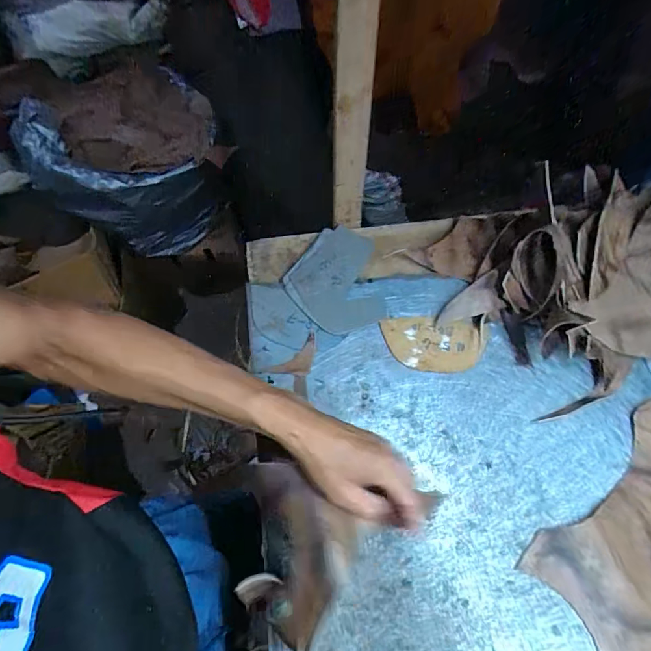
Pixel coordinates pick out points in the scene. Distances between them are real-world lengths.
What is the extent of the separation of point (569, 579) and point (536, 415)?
0.529 feet

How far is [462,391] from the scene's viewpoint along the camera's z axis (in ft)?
1.629

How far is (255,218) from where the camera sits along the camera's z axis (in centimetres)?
125.0

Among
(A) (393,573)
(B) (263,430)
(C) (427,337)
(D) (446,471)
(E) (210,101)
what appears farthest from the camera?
(E) (210,101)

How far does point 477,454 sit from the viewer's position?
46.6 centimetres

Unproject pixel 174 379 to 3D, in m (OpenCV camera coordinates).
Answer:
(-0.125, 0.044, 0.353)

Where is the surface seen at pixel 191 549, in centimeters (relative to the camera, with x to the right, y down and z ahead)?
(-14.5, 24.4, 46.1)

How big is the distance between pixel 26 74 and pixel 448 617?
4.658ft

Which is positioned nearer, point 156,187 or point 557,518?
point 557,518

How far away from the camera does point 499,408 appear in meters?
0.489

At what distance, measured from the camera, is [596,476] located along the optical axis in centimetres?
45.7

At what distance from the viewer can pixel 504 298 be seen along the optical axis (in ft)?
1.714

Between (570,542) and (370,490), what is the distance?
218 mm

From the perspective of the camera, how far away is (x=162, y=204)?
1.121 metres

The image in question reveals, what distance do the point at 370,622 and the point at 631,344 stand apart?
0.410m

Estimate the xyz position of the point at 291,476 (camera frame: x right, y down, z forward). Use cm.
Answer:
(-3.1, 13.8, 38.8)

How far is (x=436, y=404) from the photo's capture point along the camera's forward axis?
489 mm

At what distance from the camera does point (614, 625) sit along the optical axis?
1.301ft

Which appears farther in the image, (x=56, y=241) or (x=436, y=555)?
(x=56, y=241)

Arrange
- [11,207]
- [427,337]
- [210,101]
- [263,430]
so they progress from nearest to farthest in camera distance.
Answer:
[263,430] < [427,337] < [210,101] < [11,207]

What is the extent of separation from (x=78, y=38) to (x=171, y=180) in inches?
16.98

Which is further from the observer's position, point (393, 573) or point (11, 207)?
point (11, 207)

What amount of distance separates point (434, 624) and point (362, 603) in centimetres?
6.9
